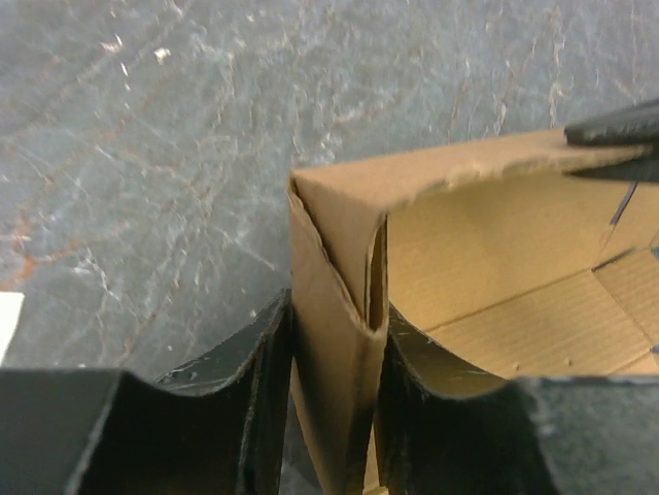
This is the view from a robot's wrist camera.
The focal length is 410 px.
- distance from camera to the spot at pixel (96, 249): 16.2 centimetres.
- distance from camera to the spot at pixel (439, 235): 16.3 centimetres.
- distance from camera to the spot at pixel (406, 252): 15.9 centimetres.
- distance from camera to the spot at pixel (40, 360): 14.0 centimetres.
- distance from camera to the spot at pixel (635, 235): 23.3 centimetres.
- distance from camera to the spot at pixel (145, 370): 14.7 centimetres.
